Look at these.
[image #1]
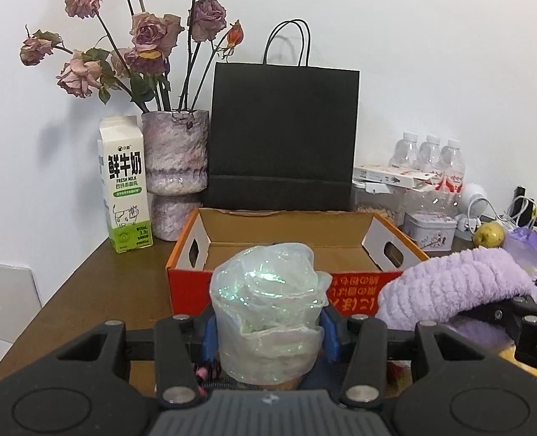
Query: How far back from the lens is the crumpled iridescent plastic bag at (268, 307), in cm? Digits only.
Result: 11.0
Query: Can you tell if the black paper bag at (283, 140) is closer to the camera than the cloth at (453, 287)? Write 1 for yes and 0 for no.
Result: 0
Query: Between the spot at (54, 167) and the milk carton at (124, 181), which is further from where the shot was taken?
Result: spot at (54, 167)
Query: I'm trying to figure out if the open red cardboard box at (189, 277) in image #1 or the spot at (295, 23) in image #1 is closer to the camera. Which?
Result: open red cardboard box at (189, 277) in image #1
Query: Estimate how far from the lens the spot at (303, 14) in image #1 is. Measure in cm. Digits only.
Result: 55.0
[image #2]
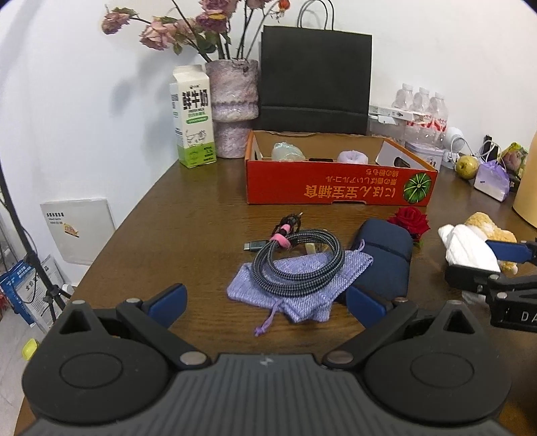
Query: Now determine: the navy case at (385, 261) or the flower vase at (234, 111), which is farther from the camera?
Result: flower vase
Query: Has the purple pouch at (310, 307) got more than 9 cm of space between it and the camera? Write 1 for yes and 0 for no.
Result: 1
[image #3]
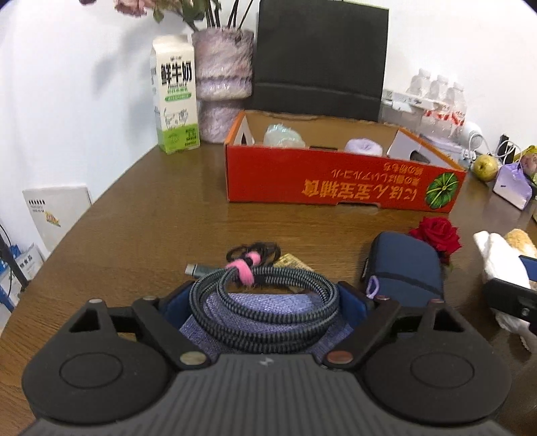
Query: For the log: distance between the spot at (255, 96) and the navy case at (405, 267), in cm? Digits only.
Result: 40.8
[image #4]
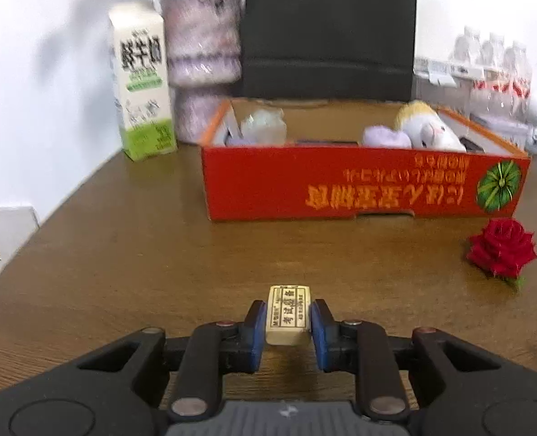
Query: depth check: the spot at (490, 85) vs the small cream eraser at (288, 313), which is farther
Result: spot at (490, 85)
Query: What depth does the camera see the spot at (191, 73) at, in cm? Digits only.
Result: 44.4
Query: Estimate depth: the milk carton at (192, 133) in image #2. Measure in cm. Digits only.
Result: 50.4
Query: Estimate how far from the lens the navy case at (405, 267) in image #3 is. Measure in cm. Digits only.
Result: 17.1
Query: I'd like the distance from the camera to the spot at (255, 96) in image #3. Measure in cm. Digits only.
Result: 43.7
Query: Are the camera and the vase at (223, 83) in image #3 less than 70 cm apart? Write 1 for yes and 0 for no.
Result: 1
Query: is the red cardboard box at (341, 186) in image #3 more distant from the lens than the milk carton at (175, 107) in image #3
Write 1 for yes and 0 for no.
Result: 0
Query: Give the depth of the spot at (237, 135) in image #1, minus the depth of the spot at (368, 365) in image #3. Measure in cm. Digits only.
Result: 47.0
